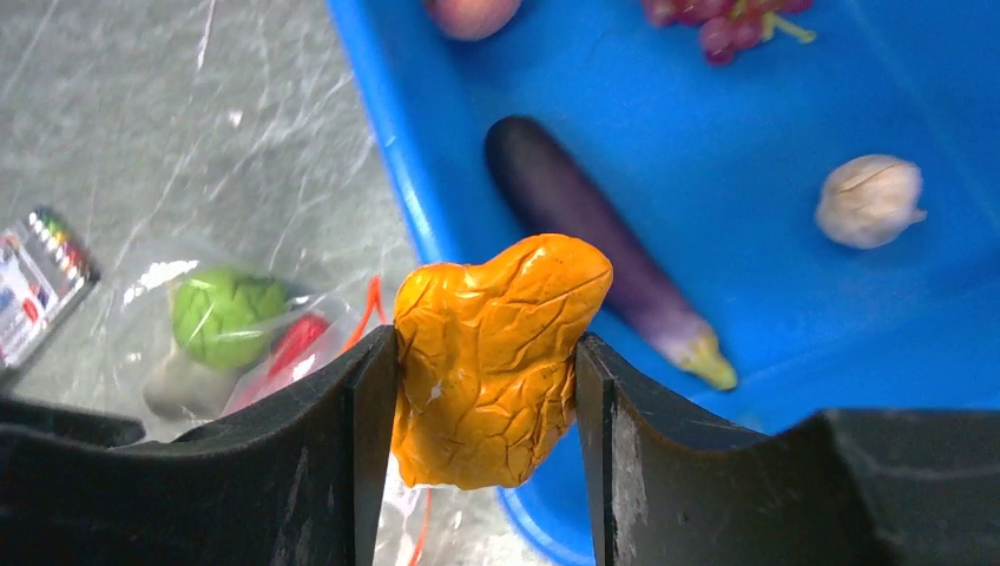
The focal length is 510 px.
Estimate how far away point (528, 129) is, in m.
0.31
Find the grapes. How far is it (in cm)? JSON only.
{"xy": [724, 24], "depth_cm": 29.6}
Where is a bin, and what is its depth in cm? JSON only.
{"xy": [708, 155], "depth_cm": 31.6}
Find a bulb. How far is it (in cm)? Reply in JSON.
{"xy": [872, 201], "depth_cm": 25.6}
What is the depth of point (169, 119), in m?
0.43
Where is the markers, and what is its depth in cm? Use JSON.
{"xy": [37, 284], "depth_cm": 41.6}
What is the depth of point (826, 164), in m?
0.30
